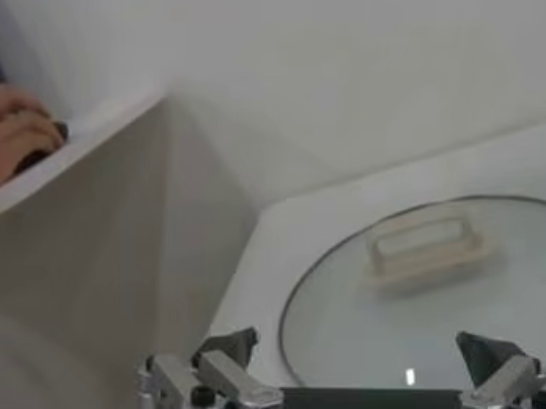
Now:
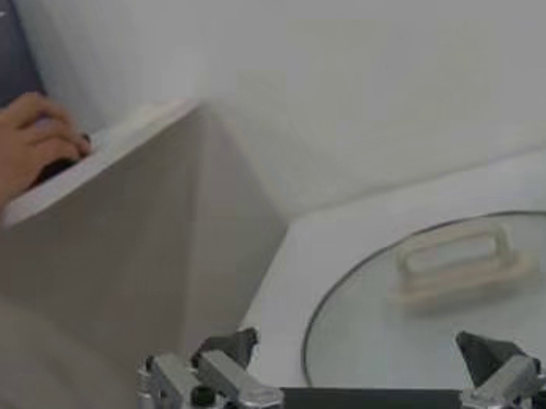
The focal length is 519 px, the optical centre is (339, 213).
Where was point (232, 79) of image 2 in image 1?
[199, 69]
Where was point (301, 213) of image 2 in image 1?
[272, 199]
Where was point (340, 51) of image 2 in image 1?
[307, 41]
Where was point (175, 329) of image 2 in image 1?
[147, 320]
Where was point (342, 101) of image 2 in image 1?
[309, 90]
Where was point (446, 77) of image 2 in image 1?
[410, 67]
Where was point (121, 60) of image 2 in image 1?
[85, 50]
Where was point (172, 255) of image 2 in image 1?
[142, 246]
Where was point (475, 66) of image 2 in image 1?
[439, 56]
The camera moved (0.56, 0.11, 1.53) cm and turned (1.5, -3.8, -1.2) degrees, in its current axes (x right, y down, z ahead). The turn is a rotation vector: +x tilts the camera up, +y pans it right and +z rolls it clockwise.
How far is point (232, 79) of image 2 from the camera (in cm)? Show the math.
Same point in image 1: (199, 69)
Lens distortion: small
Without the rotation = (199, 69) rotated by (-1.5, 3.8, 1.2) degrees = (239, 83)
Shift in x = 239 - 232 = 7 px, too small to triangulate
Depth by eye ≈ 66.3 cm
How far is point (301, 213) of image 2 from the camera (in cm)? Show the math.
Same point in image 1: (272, 199)
Lens distortion: small
Without the rotation = (272, 199) rotated by (-1.5, 3.8, 1.2) degrees = (307, 212)
Shift in x = 307 - 301 = 6 px, too small to triangulate
Depth by eye ≈ 72.9 cm
